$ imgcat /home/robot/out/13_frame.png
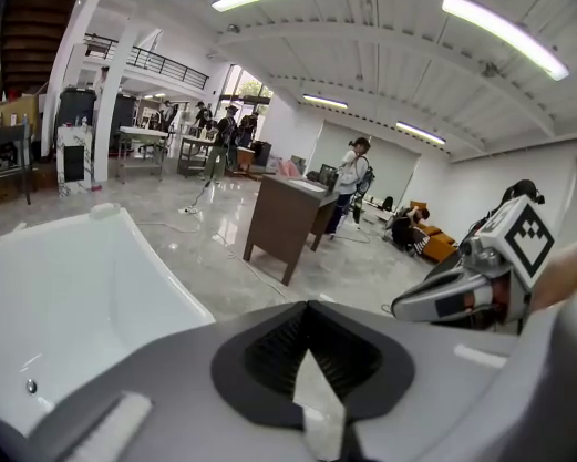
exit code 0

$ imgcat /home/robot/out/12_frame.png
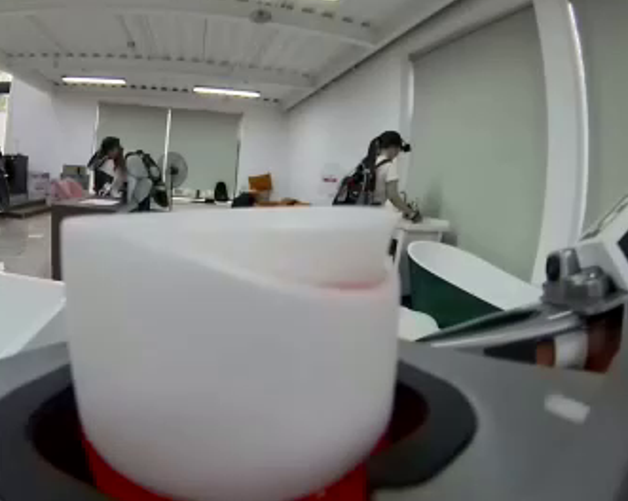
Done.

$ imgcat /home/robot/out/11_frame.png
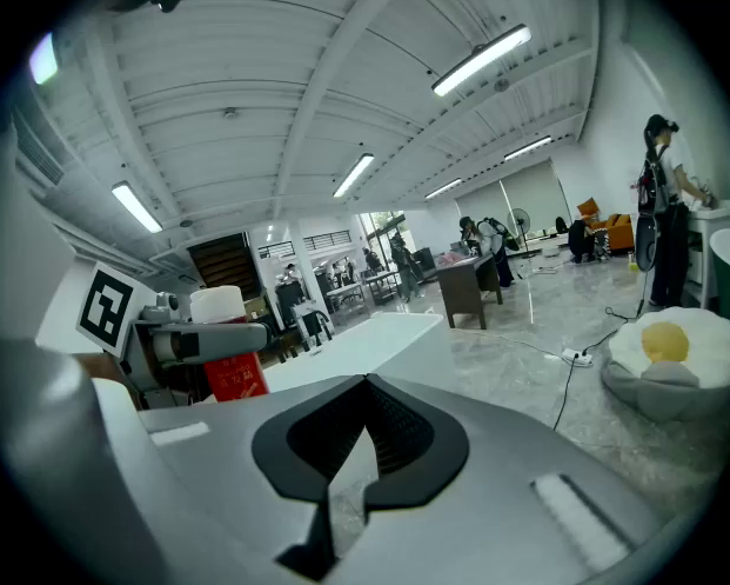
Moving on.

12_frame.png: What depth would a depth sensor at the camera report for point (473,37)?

Point (473,37) sits about 2.04 m away.

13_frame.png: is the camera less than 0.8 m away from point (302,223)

nope

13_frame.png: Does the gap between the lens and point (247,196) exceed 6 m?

nope

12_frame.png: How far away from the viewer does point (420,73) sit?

That's 2.74 m.

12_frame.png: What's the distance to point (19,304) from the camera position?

Estimated at 0.72 m.

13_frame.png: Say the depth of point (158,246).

It's about 1.19 m away.

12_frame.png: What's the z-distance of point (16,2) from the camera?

1.12 m or so.

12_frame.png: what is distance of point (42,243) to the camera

2.39 m or so.

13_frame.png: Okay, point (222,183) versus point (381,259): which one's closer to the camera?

Point (381,259).

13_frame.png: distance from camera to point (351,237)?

Point (351,237) sits about 2.73 m away.

